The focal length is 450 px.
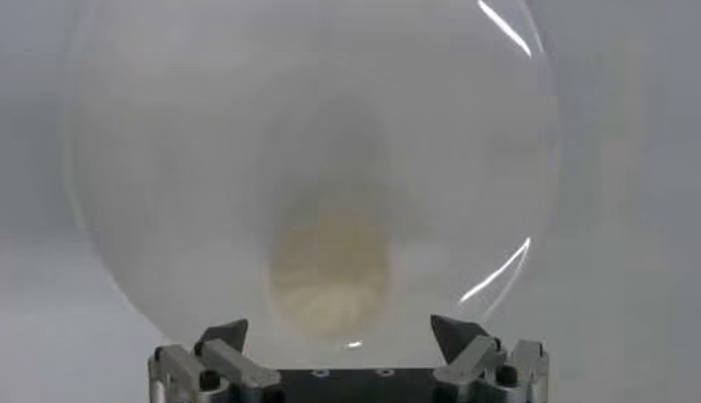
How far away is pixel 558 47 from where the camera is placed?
0.350 m

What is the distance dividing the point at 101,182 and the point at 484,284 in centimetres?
26.5

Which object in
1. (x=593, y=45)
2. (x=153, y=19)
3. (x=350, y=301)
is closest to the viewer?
(x=153, y=19)

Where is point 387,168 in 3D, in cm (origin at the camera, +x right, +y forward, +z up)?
(2.4, 31.3, 2.2)

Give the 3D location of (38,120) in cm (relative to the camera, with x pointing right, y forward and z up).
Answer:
(-18.4, 25.4, 4.8)

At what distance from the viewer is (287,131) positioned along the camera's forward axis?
0.292m

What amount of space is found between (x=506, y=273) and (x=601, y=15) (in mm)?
210

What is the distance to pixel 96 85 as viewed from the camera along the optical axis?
24.7cm

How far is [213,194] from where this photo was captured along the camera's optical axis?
280 millimetres

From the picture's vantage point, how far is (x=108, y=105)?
252 millimetres

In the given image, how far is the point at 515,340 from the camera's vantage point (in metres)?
0.352

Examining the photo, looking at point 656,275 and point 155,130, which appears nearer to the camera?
point 155,130

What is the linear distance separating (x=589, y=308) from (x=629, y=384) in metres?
0.083

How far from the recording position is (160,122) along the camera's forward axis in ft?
0.875

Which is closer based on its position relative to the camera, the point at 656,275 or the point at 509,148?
the point at 509,148

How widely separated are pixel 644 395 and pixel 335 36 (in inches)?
15.40

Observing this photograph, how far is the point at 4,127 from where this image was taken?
0.817 ft

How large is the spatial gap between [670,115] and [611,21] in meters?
0.093

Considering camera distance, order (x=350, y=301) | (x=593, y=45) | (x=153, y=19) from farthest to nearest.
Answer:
(x=593, y=45) → (x=350, y=301) → (x=153, y=19)

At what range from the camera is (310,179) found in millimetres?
299

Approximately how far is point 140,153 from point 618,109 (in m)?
0.354

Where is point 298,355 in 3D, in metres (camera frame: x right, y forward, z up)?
(-0.036, 0.299, -0.105)

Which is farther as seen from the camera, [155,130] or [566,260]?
[566,260]
